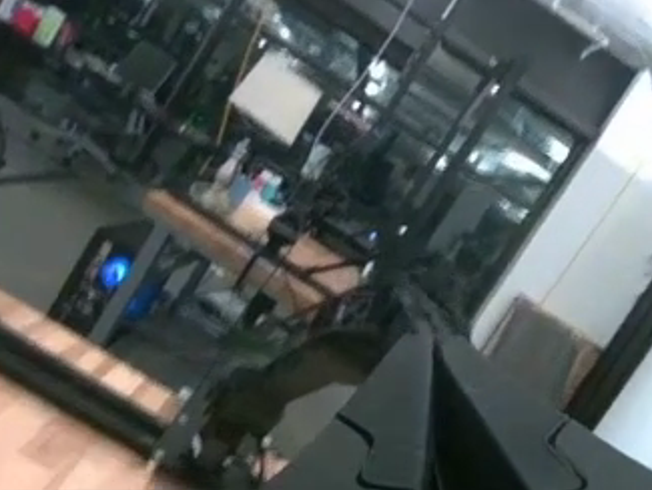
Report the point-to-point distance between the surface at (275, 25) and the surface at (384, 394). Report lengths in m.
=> about 4.51 metres
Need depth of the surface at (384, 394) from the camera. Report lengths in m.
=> about 0.08 metres
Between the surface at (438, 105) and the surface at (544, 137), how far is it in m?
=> about 0.79 metres
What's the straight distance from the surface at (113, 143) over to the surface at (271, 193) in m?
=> about 2.26 metres
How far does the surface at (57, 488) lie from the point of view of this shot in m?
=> about 0.68 metres
